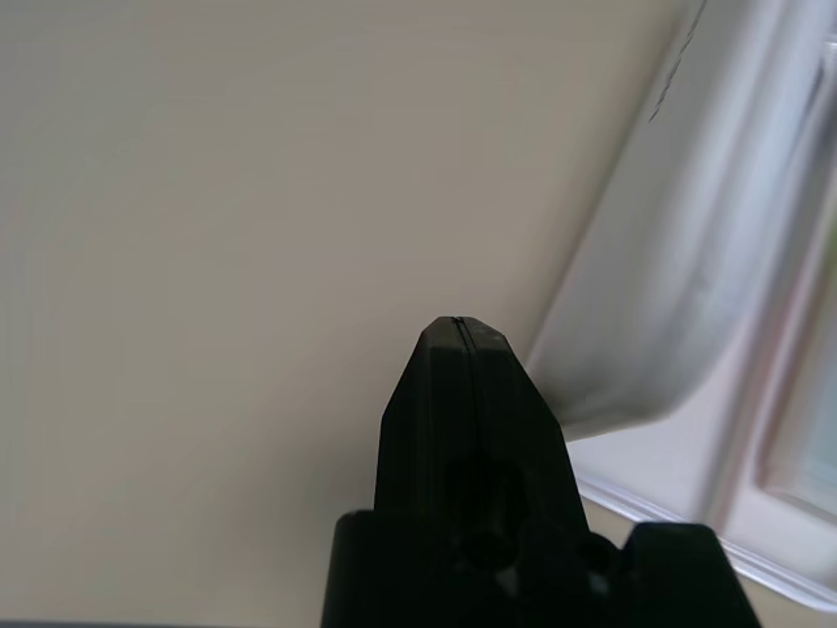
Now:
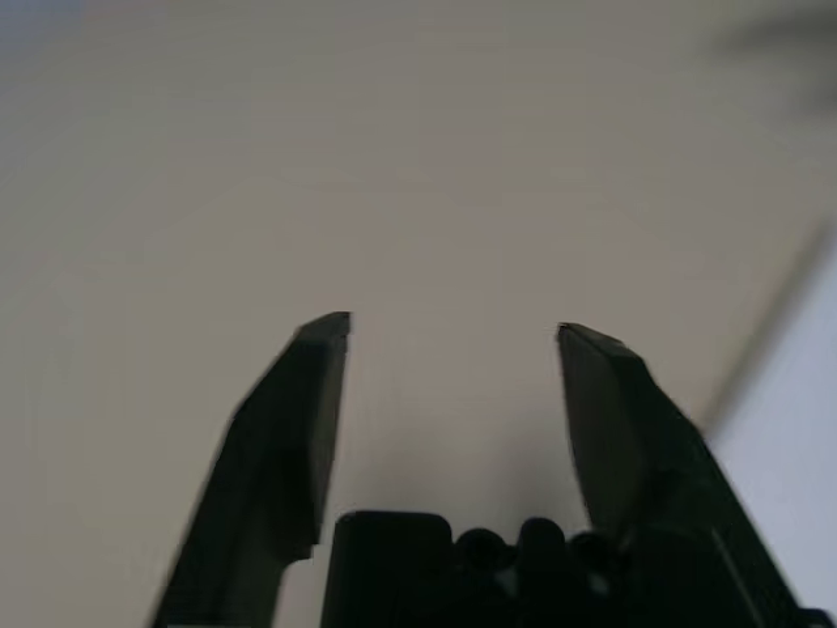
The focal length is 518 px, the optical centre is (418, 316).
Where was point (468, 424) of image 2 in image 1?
[368, 330]
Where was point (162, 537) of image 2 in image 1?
[46, 529]
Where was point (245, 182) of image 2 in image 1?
[55, 96]
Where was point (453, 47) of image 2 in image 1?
out of view
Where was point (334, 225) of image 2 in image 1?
[176, 131]
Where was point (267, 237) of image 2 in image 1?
[98, 159]
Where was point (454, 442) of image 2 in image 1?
[355, 353]
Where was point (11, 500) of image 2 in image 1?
out of view
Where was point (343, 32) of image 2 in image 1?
out of view
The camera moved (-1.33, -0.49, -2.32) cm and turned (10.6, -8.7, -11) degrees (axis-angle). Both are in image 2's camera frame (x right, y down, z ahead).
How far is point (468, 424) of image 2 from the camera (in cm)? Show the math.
Same point in image 1: (368, 330)
Lens distortion: small
Corrected for the turn = (368, 330) rotated by (-10.6, 8.7, 11) degrees = (435, 424)
Disparity in x = 435 − 468 = -33 px
Pixels from centre = 435 − 418 = 17 px
Depth = (focal length × move right − pixels from centre × move ahead) / disparity = (518 × (-1.33) − 17 × (-2.32)) / (-33) = (-688.94 − (-39.44)) / (-33) = -649.5 / (-33) = 19.7 cm
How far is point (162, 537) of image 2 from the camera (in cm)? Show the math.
Same point in image 1: (46, 529)
Lens distortion: small
Corrected for the turn = (46, 529) rotated by (-10.6, 8.7, 11) degrees = (90, 553)
Disparity in x = 90 − 162 = -72 px
Pixels from centre = 90 − 418 = -328 px
Depth = (focal length × move right − pixels from centre × move ahead) / disparity = (518 × (-1.33) − (-328) × (-2.32)) / (-72) = (-688.94 − 760.96) / (-72) = -1449.9 / (-72) = 20.1 cm
